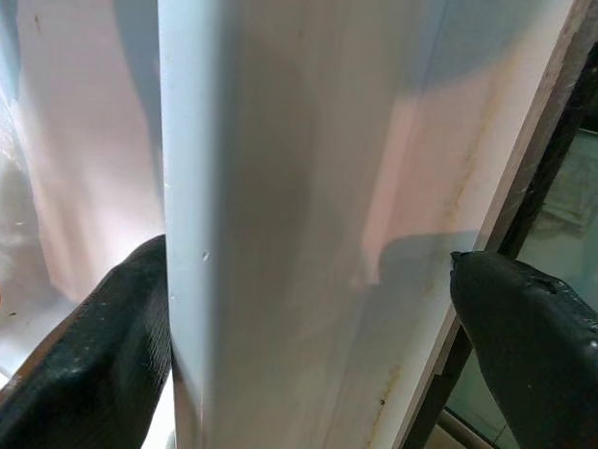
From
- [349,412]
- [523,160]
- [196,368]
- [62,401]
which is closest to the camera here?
[62,401]

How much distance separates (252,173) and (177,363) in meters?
0.040

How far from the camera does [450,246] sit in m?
0.111

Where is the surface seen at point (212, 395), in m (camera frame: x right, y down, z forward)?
(-0.017, 0.034, 0.078)

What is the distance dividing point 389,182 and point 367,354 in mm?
66

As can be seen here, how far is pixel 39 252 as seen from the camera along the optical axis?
0.247m

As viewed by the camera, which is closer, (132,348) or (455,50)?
(132,348)

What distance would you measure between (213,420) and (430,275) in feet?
0.239

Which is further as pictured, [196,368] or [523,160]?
[523,160]

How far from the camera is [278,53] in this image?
60mm

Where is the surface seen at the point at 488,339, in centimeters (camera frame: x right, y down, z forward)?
(4.2, 2.5, 8.5)

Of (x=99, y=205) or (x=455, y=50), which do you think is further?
(x=99, y=205)

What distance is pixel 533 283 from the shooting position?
0.242ft

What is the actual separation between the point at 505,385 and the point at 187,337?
0.064 m

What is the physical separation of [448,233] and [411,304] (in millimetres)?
28

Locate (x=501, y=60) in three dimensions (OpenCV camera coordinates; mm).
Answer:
(48, -39, 92)

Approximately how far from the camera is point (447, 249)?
0.112 m

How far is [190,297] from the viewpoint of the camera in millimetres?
67

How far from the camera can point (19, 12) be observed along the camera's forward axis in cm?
17.9

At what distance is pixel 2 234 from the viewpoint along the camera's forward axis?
0.240m

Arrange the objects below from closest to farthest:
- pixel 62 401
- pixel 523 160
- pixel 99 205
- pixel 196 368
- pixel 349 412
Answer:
pixel 62 401 → pixel 196 368 → pixel 523 160 → pixel 349 412 → pixel 99 205

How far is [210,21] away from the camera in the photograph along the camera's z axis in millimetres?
52

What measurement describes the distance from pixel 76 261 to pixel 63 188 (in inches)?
1.86
